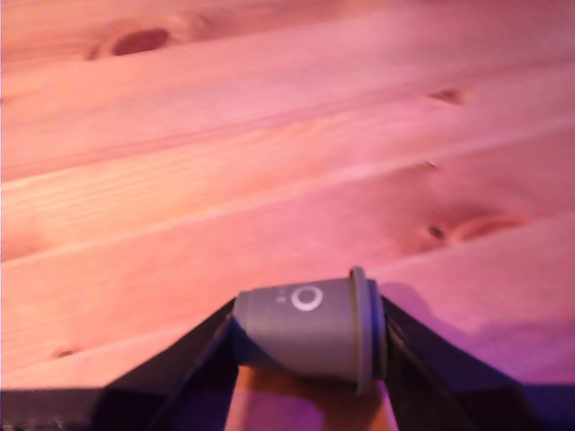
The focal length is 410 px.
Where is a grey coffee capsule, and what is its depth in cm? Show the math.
Pixel: (305, 325)
Endpoints: (235, 337), (384, 329)
Apparent span = √((384 - 235)² + (337 - 329)²) = 149 px
Actual span ≈ 4.0 cm
Distance from the camera = focal length × actual span / apparent span = 410 × 4.0 / 149 = 11.0 cm
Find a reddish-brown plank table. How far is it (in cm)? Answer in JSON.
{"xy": [269, 162], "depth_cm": 20.2}
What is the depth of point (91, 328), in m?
0.152
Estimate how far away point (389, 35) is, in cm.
27.0
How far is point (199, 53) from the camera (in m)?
0.262
